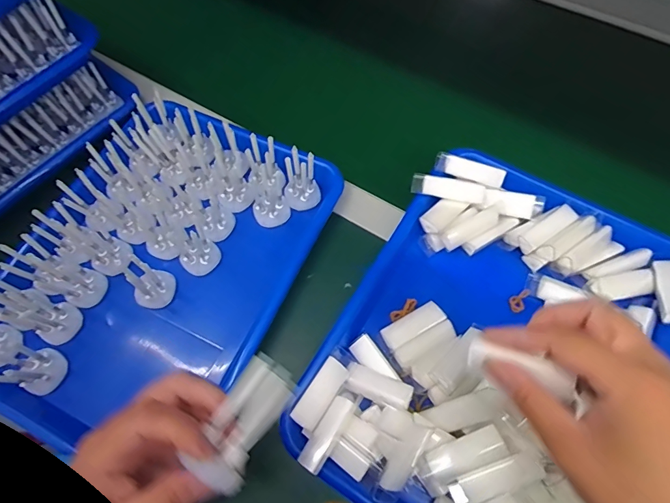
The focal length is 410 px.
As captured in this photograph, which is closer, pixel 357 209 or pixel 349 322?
pixel 349 322

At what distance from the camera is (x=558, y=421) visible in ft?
0.67

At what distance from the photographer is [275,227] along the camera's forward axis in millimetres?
404

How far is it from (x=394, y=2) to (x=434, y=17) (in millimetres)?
104

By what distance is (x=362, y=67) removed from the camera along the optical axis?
0.96 metres

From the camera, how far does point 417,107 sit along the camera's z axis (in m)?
1.08

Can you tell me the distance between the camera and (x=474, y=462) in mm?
290

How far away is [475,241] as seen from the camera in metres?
0.39

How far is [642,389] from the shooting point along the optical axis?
186mm

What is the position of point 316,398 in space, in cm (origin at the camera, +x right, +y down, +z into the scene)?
(-1.5, 11.4, 31.4)

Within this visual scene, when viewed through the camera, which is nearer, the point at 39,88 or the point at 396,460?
the point at 396,460

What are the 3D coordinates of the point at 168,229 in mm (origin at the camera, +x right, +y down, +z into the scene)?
(-164, -22, 389)

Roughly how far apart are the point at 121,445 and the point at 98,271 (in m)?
0.23

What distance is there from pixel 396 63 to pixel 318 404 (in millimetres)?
892

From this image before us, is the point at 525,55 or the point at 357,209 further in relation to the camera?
the point at 525,55

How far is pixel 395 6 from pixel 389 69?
0.13m

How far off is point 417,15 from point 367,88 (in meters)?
0.18

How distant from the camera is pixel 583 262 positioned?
1.239 ft

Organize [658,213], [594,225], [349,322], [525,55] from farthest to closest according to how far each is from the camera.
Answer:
[658,213]
[525,55]
[594,225]
[349,322]

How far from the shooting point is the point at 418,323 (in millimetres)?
356

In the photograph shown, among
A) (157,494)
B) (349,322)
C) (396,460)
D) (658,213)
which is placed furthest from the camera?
(658,213)

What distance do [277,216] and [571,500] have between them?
12.51 inches

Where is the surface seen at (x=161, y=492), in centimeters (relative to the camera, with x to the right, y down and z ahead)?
(-8.8, 12.3, 20.1)
